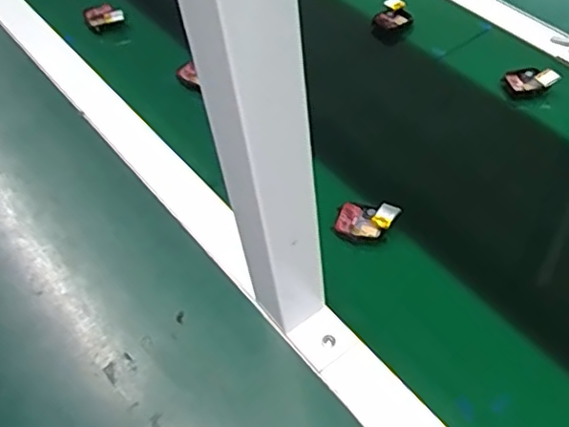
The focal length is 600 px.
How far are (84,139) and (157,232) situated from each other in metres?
0.15

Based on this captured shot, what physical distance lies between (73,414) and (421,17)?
0.56 metres

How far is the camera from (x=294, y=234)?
0.38 metres

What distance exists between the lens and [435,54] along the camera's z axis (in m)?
0.67

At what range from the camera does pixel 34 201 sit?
1.887 ft

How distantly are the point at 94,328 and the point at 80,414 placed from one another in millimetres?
67

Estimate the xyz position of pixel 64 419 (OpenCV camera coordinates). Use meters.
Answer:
(-0.147, 0.142, 0.435)

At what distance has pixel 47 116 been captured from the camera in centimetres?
66.0

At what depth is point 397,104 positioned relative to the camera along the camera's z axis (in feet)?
2.37

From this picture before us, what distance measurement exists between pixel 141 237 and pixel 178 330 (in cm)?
9.6

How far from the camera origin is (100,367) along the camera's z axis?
459mm

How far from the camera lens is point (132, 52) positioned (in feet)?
2.53

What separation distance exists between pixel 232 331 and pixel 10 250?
21.1 cm

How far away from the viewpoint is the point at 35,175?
59.8cm

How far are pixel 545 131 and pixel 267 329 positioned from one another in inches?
17.80

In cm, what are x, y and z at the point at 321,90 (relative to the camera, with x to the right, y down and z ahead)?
(4.9, -15.2, 74.2)

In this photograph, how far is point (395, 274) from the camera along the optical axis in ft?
1.54

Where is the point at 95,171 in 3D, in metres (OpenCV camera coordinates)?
(-0.168, -0.038, 0.581)
